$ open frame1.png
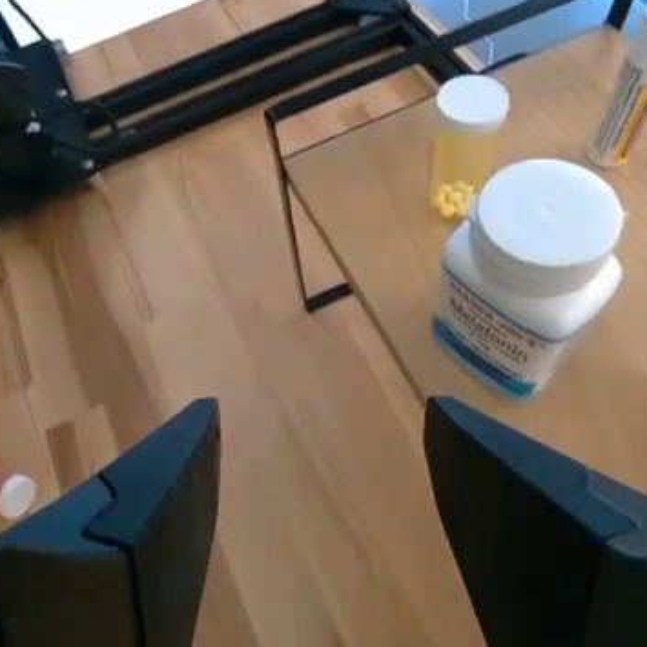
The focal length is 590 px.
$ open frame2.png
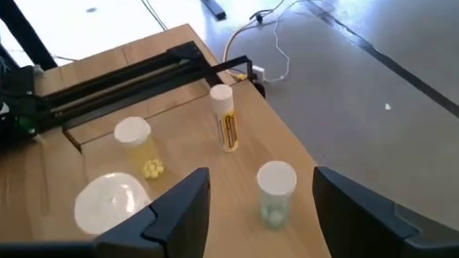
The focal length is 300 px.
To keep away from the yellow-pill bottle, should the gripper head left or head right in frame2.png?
Right
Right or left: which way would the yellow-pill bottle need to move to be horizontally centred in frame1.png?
Left
